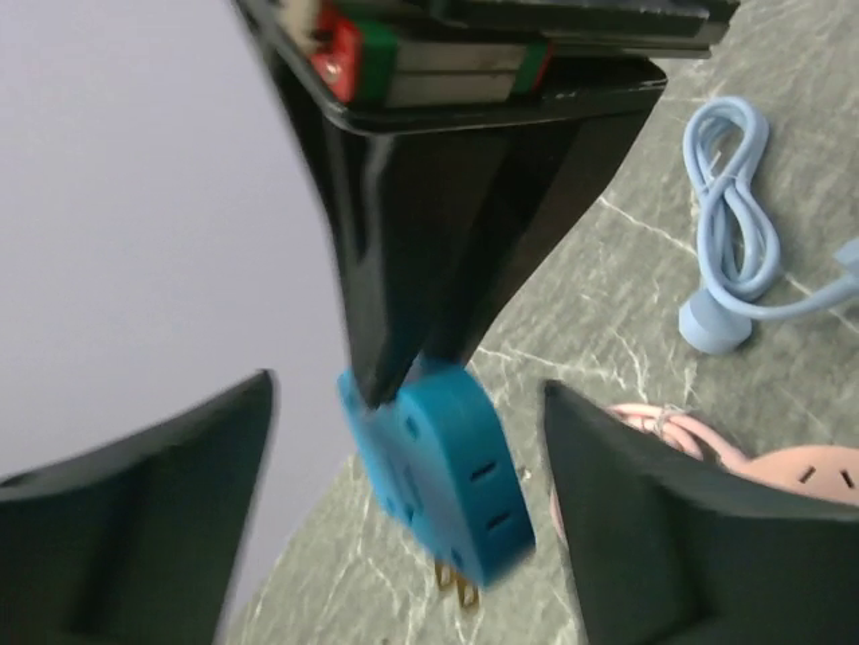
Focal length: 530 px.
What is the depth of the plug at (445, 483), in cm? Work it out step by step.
Real span: about 5.3 cm
Opposite edges: (410, 381), (481, 587)
Apparent span = sqrt((481 - 410)^2 + (587 - 381)^2) = 218 px
Depth = focal length * real span / apparent span = 530 * 5.3 / 218 = 12.9 cm
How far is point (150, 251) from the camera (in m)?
0.546
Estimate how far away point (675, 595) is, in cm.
7.0
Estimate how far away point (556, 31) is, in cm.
6.7
